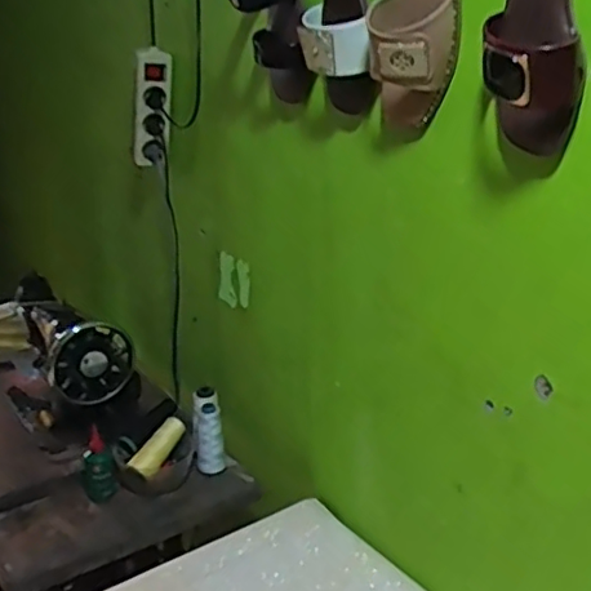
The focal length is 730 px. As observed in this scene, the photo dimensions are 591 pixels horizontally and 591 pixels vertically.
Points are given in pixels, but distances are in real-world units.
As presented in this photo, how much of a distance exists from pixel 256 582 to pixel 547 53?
0.701 metres

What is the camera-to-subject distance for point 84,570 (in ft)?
3.222

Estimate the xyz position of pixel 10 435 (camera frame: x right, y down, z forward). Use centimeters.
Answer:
(-47.6, 23.4, 121.3)

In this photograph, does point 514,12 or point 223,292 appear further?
point 223,292

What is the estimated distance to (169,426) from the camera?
3.692 feet

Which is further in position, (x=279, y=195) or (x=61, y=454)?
(x=61, y=454)

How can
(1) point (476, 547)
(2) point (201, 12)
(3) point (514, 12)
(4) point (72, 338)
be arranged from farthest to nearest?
(4) point (72, 338) → (2) point (201, 12) → (1) point (476, 547) → (3) point (514, 12)

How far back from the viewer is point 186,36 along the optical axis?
1024mm

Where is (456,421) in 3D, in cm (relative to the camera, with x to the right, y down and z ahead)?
(18.3, 14.3, 82.6)

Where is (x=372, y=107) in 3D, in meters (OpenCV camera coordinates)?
(0.082, -0.200, 0.781)

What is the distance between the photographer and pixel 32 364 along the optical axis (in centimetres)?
140.9

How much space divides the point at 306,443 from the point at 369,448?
0.146 metres

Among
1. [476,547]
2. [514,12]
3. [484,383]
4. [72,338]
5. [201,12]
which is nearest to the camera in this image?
[514,12]

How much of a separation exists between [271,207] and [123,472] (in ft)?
1.513

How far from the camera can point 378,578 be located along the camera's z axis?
3.047 ft

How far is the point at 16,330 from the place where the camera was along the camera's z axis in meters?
1.568

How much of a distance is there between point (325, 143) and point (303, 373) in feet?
1.218

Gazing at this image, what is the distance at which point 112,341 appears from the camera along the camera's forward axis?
45.19 inches

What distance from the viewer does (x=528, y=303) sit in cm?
69.3

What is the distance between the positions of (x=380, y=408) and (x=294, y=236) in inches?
10.66

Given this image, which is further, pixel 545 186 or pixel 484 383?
pixel 484 383

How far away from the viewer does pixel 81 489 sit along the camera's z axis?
1071 mm

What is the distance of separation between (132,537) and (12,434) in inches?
12.52
